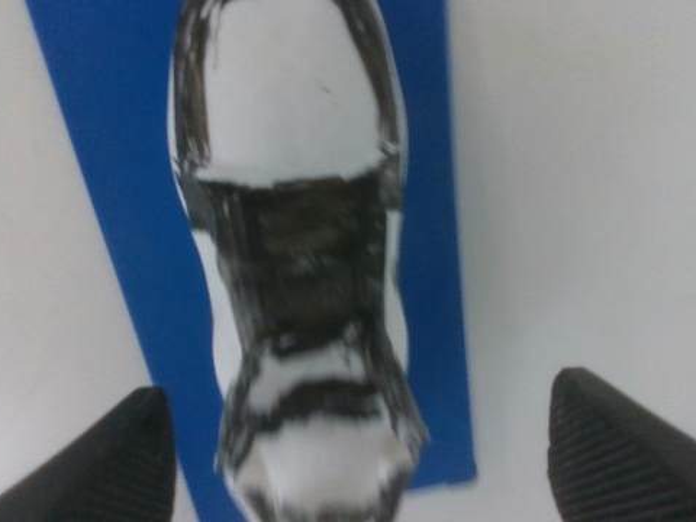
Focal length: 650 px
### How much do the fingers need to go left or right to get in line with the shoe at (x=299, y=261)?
left: 0.6 in

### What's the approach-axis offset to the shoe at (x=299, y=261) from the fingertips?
0.7 in

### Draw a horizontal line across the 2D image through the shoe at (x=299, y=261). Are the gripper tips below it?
yes

